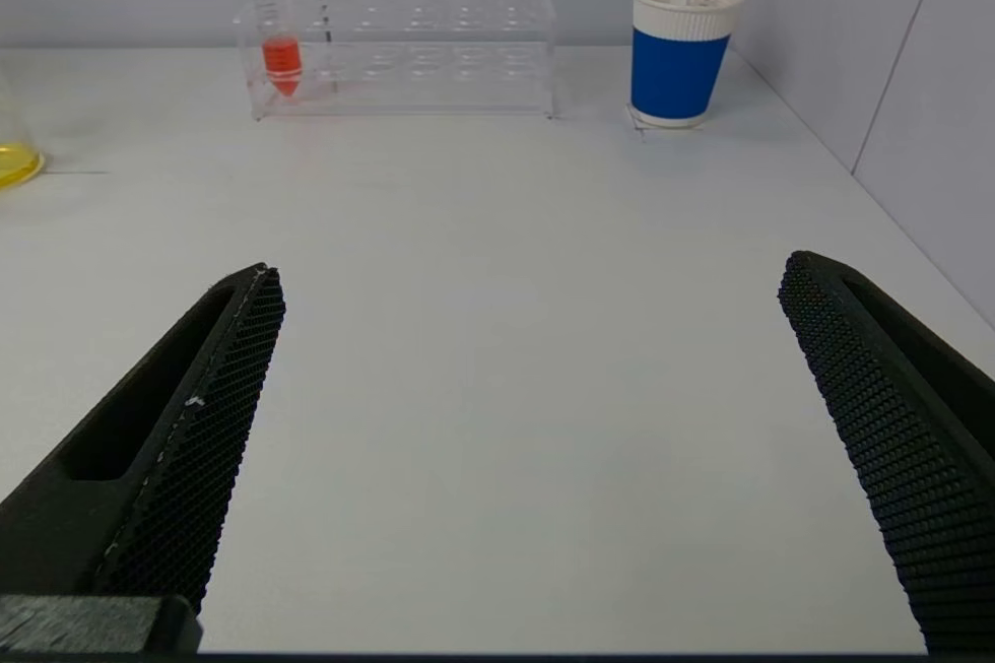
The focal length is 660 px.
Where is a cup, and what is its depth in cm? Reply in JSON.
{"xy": [681, 31], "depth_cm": 44.9}
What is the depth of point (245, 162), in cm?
46.3
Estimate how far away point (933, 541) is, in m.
0.081
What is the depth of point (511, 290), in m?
0.349
